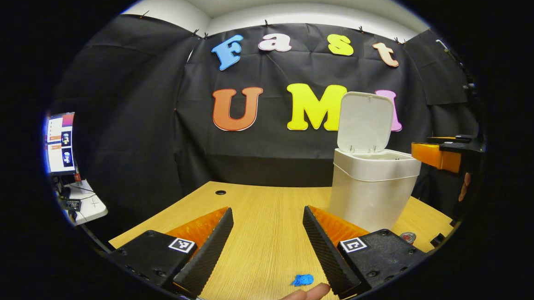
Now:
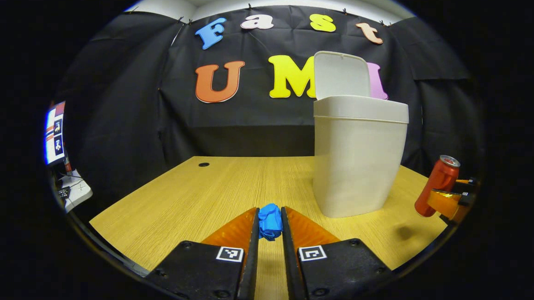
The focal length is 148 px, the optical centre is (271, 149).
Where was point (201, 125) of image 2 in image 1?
[219, 152]
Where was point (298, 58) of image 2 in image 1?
[316, 87]
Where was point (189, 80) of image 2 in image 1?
[206, 103]
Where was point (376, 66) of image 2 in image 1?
[393, 94]
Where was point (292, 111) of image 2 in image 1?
[309, 144]
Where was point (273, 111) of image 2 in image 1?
[290, 143]
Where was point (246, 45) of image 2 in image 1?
[264, 69]
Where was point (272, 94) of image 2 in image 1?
[290, 126]
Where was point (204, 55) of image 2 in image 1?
[222, 77]
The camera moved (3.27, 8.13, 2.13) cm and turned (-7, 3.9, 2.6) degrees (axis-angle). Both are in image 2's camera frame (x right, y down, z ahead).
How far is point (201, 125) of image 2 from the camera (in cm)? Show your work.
In image 1: (219, 152)
Lens distortion: too large to triangulate
Estimated depth ≈ 69.0 cm
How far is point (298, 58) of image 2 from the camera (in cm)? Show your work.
In image 1: (316, 87)
Lens distortion: too large to triangulate
Estimated depth ≈ 64.6 cm
